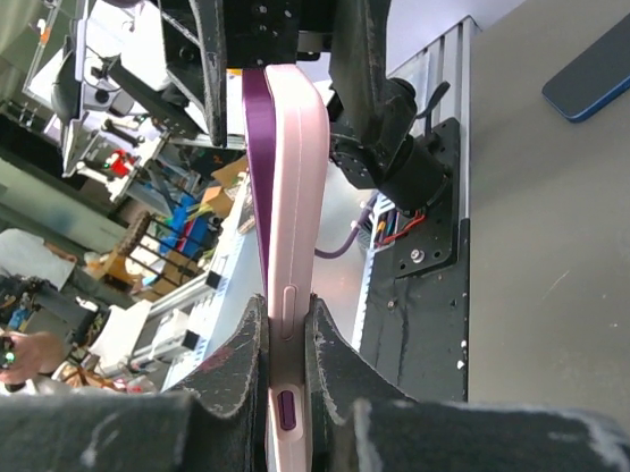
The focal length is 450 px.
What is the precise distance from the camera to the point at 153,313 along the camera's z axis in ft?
3.168

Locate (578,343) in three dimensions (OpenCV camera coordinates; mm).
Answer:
(169, 69, 286)

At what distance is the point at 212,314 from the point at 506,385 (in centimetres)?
55.0

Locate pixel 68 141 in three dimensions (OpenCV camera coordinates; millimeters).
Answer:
(-361, -139, 642)

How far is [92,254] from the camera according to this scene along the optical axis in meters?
4.590

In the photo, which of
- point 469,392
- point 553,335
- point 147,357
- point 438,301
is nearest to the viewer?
point 553,335

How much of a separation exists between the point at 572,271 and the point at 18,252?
4.313m

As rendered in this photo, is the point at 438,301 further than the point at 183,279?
No

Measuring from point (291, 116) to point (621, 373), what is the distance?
0.870 ft

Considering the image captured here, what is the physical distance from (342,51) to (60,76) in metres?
0.544

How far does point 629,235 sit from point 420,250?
0.176 metres

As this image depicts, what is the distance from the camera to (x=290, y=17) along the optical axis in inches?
7.85

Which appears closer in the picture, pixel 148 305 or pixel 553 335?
pixel 553 335

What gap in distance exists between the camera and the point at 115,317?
3.241 feet

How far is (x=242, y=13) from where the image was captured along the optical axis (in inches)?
7.65

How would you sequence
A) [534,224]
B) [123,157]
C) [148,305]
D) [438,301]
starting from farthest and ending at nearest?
[123,157], [148,305], [438,301], [534,224]

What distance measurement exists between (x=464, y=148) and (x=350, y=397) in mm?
456

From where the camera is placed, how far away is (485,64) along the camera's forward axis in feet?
1.765

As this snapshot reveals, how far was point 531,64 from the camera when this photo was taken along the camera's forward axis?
1.543ft

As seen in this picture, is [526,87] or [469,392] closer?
[469,392]

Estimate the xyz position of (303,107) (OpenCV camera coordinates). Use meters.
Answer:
(-0.003, -0.029, 0.101)

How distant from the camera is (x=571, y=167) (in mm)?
363

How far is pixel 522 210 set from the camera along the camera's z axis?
0.378 metres
